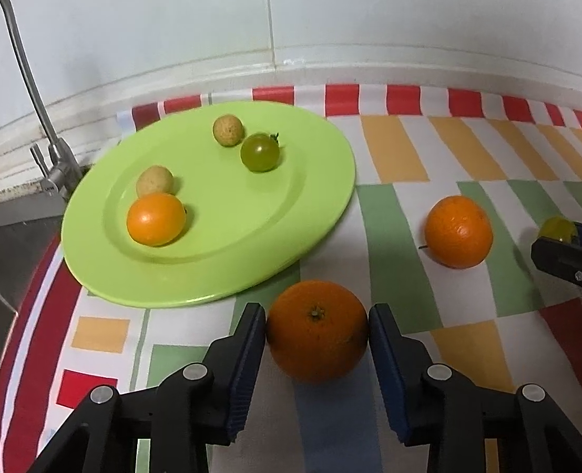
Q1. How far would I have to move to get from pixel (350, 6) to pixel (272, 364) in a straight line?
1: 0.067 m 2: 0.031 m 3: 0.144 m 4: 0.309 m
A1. 4

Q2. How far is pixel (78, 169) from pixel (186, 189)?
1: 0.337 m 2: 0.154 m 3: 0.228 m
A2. 2

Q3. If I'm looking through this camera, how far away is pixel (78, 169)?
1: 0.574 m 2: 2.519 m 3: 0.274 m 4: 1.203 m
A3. 3

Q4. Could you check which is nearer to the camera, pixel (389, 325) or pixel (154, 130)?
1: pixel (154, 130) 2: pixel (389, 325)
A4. 2

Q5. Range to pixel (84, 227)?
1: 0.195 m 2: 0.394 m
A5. 1

